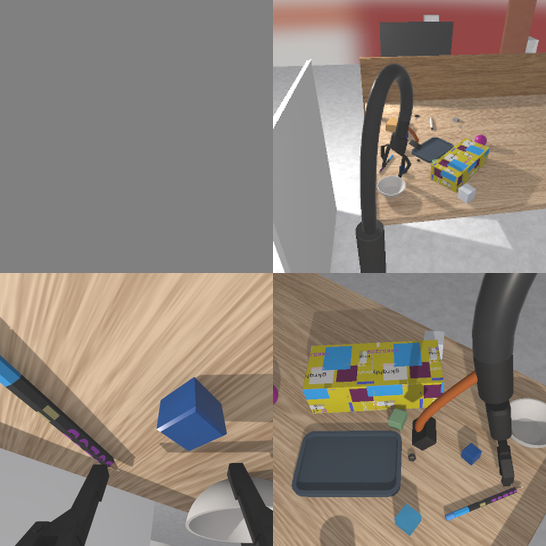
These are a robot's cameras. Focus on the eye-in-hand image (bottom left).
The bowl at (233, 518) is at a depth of 19 centimeters.
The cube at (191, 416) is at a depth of 8 centimeters.
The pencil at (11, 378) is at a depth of 11 centimeters.
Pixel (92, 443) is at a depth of 15 centimeters.
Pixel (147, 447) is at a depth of 15 centimeters.
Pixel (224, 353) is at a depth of 8 centimeters.
